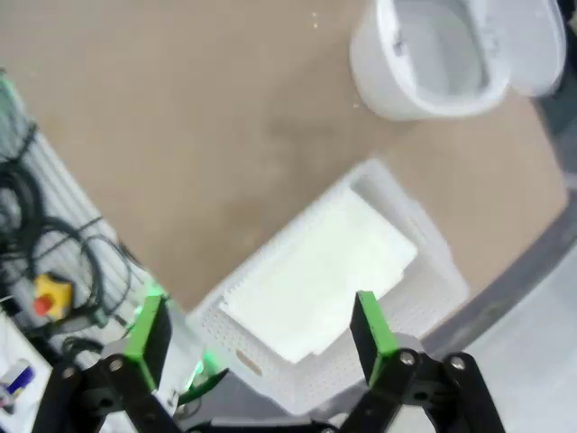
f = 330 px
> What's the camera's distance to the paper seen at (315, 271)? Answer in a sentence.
Measured from the camera, the paper seen at (315, 271) is 43.4 centimetres away.
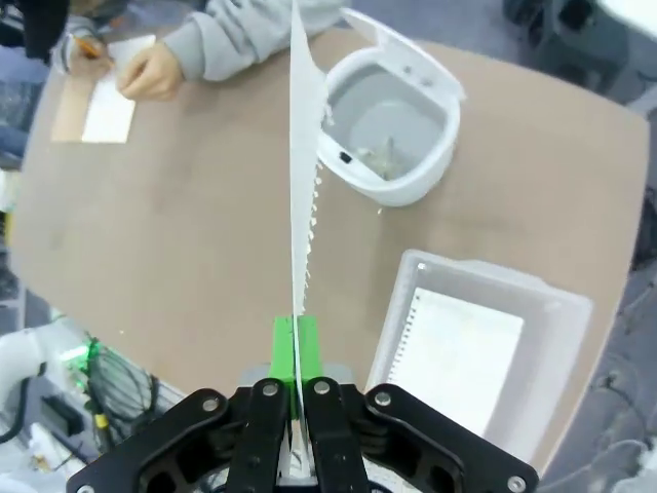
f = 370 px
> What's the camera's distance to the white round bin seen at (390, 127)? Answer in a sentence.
Measured from the camera, the white round bin seen at (390, 127) is 44.1 centimetres away.
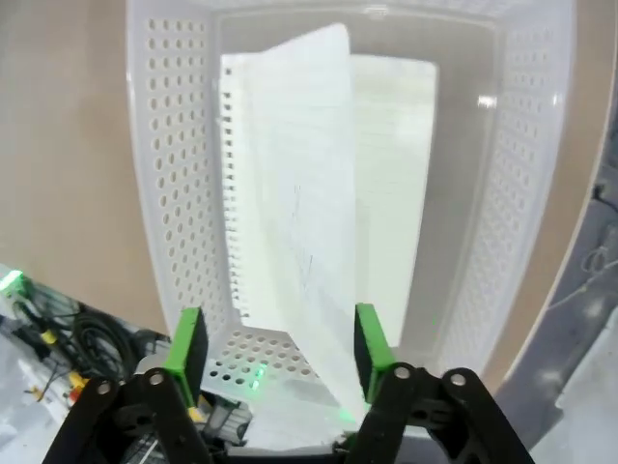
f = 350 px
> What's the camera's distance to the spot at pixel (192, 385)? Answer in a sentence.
Measured from the camera, the spot at pixel (192, 385) is 11.0 centimetres away.
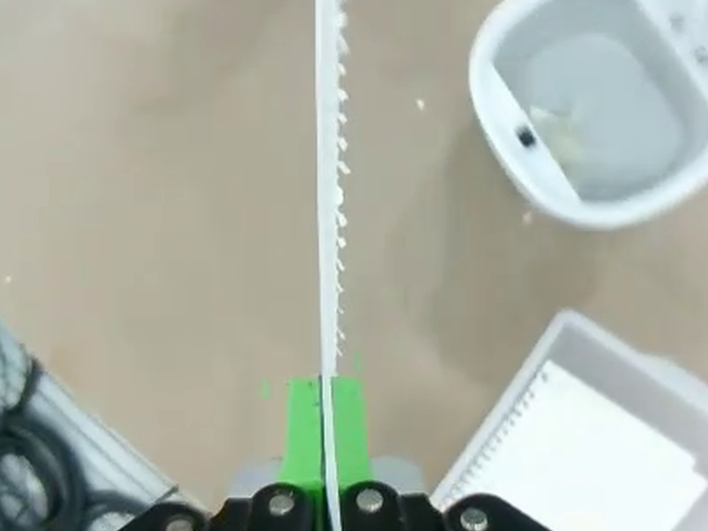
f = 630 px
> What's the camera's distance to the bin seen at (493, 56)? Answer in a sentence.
Measured from the camera, the bin seen at (493, 56) is 31.2 centimetres away.
